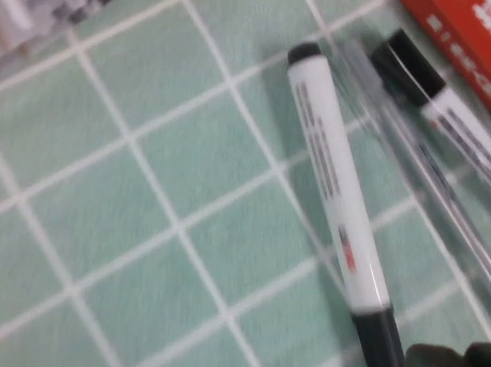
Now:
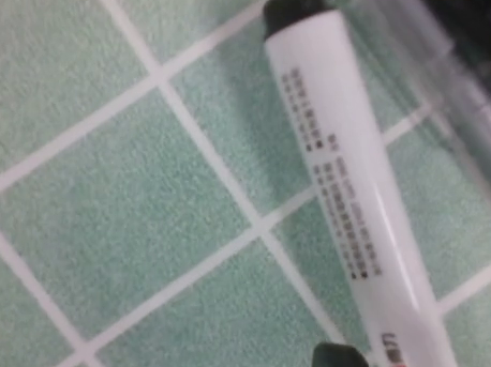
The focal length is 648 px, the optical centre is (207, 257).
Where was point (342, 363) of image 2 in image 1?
on the gripper
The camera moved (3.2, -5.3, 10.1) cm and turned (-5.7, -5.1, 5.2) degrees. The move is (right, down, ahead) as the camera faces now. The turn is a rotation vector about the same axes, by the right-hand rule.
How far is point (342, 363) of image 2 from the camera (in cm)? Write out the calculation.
Same point in image 1: it moves with the camera, so can't triangulate
Estimated depth ~ 10.6 cm
